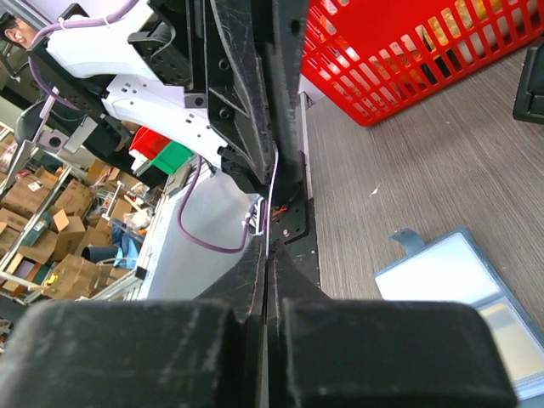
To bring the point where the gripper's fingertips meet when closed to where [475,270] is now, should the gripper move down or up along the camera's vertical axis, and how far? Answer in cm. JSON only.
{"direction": "down", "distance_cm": 4.1}

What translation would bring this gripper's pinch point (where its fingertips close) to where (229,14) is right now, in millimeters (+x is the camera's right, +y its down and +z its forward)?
(-20, -114, 17)

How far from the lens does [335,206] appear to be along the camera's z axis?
0.49m

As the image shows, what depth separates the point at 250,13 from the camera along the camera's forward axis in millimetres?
169

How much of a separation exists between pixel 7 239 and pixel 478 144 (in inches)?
156.96

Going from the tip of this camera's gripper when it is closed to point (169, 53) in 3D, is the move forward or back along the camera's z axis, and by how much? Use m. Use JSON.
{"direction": "forward", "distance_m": 0.141}

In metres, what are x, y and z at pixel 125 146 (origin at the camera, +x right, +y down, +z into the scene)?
(-0.679, -0.262, 1.520)

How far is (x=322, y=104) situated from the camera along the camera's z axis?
679mm

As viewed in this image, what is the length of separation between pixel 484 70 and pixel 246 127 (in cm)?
40.0

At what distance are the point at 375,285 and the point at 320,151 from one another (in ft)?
0.95

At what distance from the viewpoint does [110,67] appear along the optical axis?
39.0cm

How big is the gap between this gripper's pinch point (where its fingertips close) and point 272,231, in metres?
0.40

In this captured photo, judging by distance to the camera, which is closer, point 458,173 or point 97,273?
point 458,173

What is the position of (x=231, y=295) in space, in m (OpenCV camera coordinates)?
(-0.010, 0.023, 0.082)

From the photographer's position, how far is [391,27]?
396mm

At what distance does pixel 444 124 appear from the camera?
0.43 metres

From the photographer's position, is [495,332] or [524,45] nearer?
[495,332]

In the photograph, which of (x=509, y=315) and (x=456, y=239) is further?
(x=456, y=239)

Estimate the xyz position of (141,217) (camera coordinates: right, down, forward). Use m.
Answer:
(-1.235, 0.127, 3.111)

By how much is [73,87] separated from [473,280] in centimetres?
52.1

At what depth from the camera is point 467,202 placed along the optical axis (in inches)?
13.69

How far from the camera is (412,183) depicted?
0.41 m

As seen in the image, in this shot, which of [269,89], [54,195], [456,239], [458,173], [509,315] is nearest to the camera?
[269,89]

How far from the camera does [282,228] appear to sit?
0.53 m

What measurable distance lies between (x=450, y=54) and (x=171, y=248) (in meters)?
0.67

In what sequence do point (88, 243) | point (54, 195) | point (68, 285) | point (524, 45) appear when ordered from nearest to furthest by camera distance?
point (524, 45), point (68, 285), point (88, 243), point (54, 195)

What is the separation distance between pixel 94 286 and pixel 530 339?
2.91 metres
